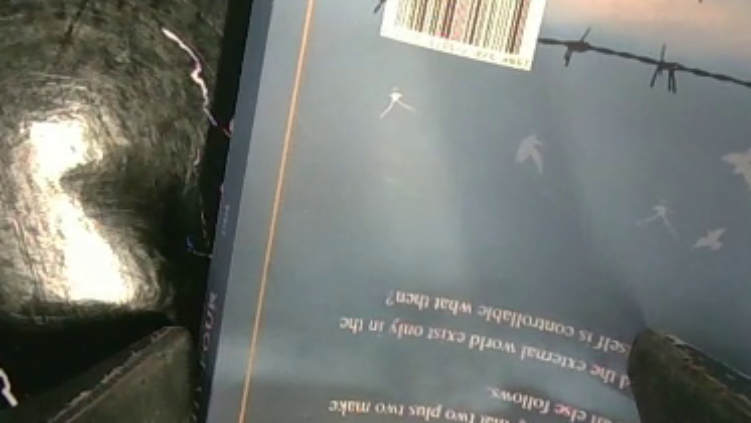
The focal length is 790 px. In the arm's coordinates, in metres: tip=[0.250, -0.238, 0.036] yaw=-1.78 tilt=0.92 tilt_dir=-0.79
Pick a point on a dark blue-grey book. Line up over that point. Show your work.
Dark blue-grey book: pixel (701, 73)
Spot straight below the gripper: (410, 351)
Offset right in the image ≈ 0.041 m
Offset up in the image ≈ 0.053 m
Image right, in the arm's axes = (cos(yaw), sin(yaw)) = (cos(-1.78), sin(-1.78)) = (-0.208, -0.978)
Image up, in the arm's axes = (-sin(yaw), cos(yaw)) = (0.978, -0.208)
Move = offset right · image right + offset up · image up = 0.041 · (-0.208, -0.978) + 0.053 · (0.978, -0.208) = (0.043, -0.051) m
Goal = tip + move = (0.250, -0.238) + (0.043, -0.051) = (0.293, -0.289) m
Distance to move = √(0.043² + (-0.051)²) = 0.067 m
Lined up to begin with (within 0.02 m)? 0.067 ≥ 0.02, so no
